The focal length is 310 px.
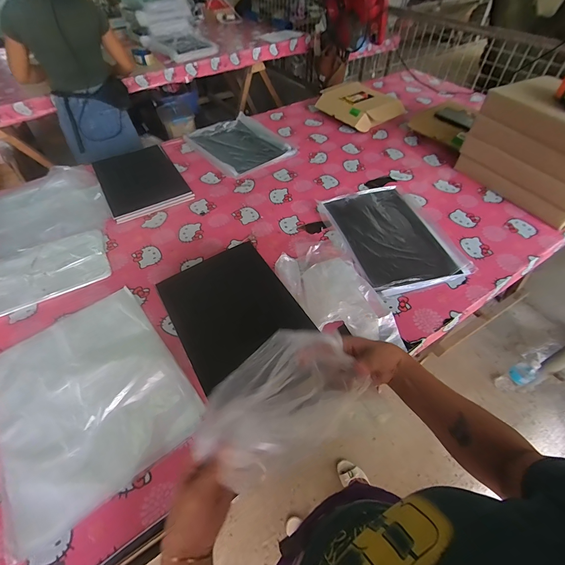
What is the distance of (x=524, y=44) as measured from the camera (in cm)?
133.7

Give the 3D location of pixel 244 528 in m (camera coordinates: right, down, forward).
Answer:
(-0.147, 0.963, 1.206)

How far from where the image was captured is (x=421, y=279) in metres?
0.787

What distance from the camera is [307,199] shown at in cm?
102.1

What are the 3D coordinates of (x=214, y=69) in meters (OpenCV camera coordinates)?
(-0.486, -1.515, 2.191)

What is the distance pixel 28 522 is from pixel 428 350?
1482 mm

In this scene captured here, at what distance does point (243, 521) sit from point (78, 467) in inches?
36.98

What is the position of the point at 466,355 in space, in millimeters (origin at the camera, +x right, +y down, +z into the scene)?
(1034, 411, 1732)

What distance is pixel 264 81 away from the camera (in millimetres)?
2430

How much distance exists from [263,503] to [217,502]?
1.123 meters

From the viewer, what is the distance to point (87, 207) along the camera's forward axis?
1.013 metres

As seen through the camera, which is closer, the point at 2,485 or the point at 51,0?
the point at 2,485

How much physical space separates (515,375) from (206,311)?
1.588 meters

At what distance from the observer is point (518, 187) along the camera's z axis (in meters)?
0.987

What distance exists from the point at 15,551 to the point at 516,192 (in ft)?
4.814

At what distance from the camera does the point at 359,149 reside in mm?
1228

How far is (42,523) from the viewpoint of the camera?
19.47 inches

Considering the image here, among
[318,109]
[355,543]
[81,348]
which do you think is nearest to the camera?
[355,543]

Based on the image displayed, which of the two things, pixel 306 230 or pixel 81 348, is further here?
pixel 306 230

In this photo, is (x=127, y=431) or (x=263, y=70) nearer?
(x=127, y=431)

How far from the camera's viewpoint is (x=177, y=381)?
2.056 feet

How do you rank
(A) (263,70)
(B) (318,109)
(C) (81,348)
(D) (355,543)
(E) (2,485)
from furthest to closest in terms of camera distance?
(A) (263,70), (B) (318,109), (C) (81,348), (E) (2,485), (D) (355,543)

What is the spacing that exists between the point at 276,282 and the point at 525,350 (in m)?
1.750
